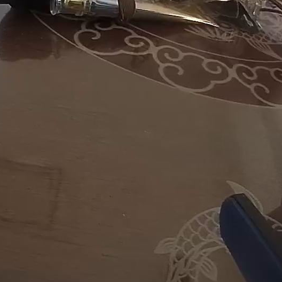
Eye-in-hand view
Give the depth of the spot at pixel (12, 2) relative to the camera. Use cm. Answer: 20.5cm
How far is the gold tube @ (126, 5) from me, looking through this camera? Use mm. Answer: 222mm
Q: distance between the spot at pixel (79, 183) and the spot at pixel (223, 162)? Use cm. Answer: 7.7cm
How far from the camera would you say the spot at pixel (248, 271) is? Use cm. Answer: 9.4cm
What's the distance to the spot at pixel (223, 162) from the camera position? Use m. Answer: 0.174m
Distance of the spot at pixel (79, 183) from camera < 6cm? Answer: nope
